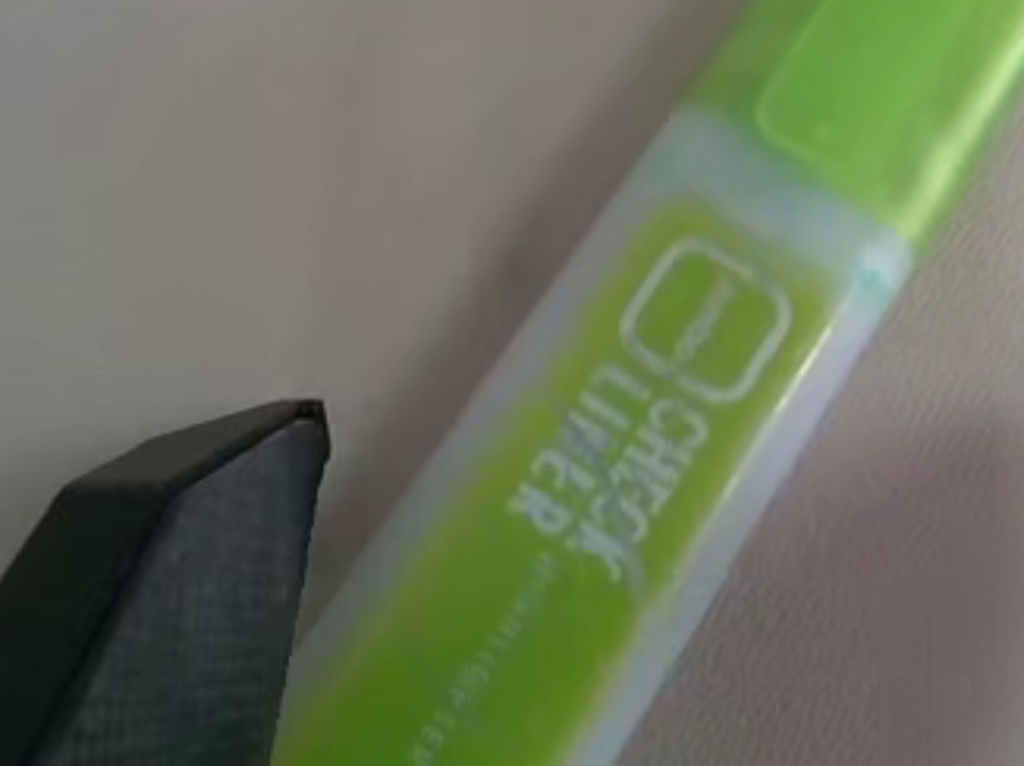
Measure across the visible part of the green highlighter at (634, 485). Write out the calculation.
Physical size ≈ 2.3 cm
Edge pixels: (479, 392), (737, 548)
Size in pixels = √((737 - 479)² + (548 - 392)²) = 301 px
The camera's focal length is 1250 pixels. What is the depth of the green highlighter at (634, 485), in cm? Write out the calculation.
Depth = focal length · physical size / size in pixels = 1250 · 2.3 / 301 = 9.6 cm
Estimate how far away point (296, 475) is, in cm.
8.5
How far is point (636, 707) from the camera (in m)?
0.094
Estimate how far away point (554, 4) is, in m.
0.120
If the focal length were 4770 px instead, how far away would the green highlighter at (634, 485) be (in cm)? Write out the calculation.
Depth = focal length · physical size / size in pixels = 4770 · 2.3 / 301 = 36.4 cm
